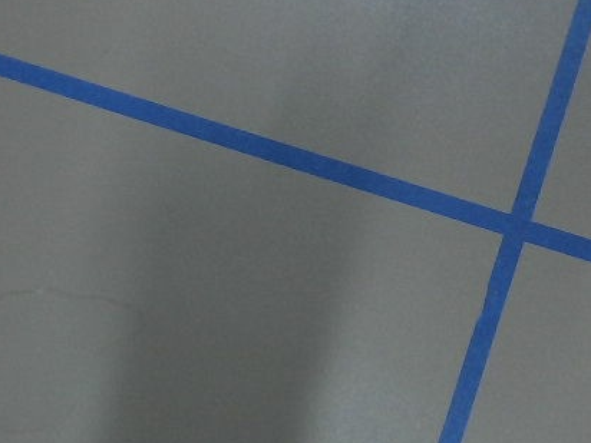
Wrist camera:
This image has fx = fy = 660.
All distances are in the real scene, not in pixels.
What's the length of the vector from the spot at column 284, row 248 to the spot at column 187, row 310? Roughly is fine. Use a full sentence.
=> Taking depth into account, the spot at column 284, row 248 and the spot at column 187, row 310 are 5 centimeters apart.
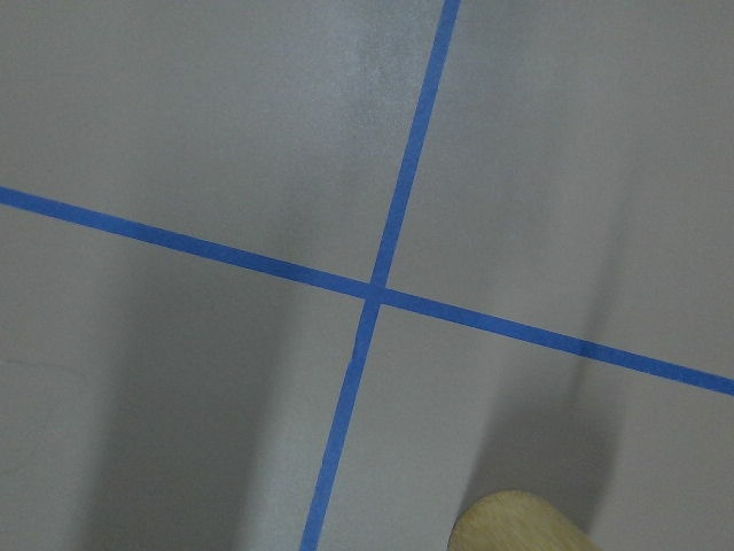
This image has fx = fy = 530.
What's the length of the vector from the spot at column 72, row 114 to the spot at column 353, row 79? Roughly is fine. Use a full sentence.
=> Taking depth into account, the spot at column 72, row 114 and the spot at column 353, row 79 are 17 centimeters apart.
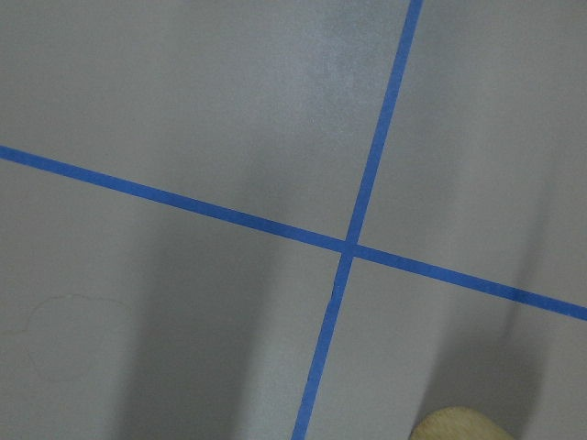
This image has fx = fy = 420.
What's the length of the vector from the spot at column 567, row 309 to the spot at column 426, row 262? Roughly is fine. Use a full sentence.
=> Taking depth into account, the spot at column 567, row 309 and the spot at column 426, row 262 are 12 centimeters apart.
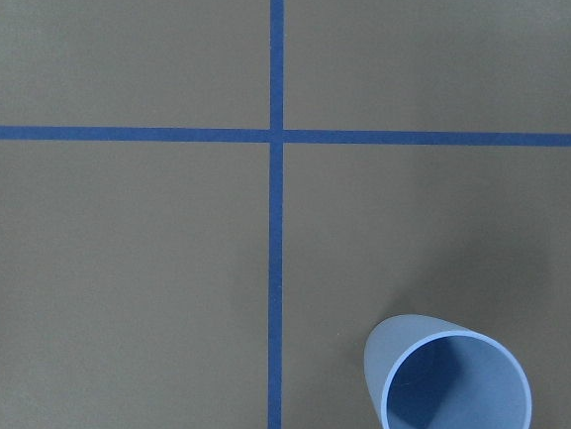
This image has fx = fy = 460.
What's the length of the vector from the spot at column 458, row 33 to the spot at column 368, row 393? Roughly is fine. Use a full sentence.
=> Taking depth into account, the spot at column 458, row 33 and the spot at column 368, row 393 are 28 centimeters apart.
